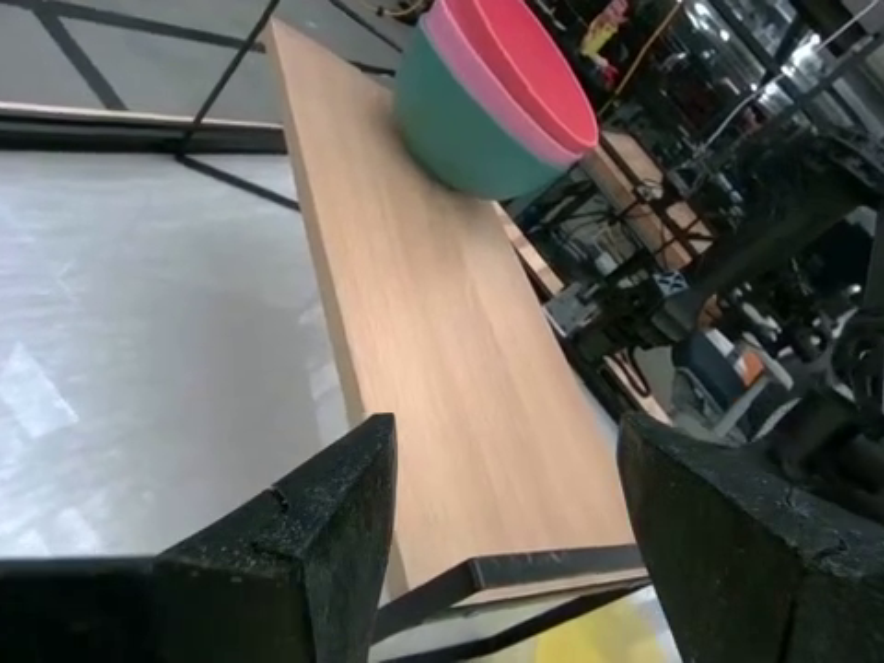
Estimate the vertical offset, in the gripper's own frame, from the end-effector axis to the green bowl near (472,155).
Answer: up by 33 mm
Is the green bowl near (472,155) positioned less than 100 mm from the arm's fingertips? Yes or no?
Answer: no
